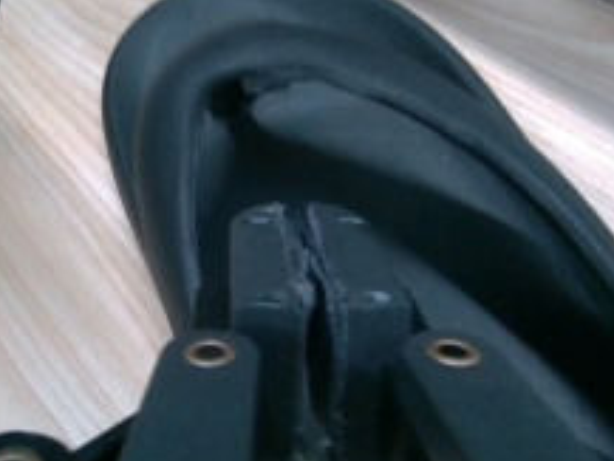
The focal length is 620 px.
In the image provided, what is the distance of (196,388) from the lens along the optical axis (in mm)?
64

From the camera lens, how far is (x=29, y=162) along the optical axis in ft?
0.73

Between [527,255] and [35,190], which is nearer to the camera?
[527,255]

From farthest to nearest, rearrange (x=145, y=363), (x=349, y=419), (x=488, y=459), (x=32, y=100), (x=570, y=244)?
(x=32, y=100), (x=145, y=363), (x=570, y=244), (x=349, y=419), (x=488, y=459)

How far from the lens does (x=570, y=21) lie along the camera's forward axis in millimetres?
214

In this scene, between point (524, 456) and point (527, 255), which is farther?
point (527, 255)

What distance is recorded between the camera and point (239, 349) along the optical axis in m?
0.07

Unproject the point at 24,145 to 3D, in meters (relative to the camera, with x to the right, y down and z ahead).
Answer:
(-0.108, -0.033, 0.226)

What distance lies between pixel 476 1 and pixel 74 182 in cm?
15.7

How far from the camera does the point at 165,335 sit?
0.18 m

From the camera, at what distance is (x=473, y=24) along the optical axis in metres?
0.22

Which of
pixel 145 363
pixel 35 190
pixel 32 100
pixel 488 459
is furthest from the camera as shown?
pixel 32 100

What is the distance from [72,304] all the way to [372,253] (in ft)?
0.45

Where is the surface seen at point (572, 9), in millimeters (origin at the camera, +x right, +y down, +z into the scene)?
(89, -75, 216)

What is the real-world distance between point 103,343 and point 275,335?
123 millimetres

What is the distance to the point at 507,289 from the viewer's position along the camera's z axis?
0.485 feet

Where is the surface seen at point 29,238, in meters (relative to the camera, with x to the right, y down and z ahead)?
(-0.097, 0.003, 0.206)

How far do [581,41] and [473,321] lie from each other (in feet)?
0.37

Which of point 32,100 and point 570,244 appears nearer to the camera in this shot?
point 570,244

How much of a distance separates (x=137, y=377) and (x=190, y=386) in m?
0.12

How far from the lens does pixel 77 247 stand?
0.20 metres

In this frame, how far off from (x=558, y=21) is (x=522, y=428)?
19.0 cm

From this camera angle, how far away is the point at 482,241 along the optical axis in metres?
0.15
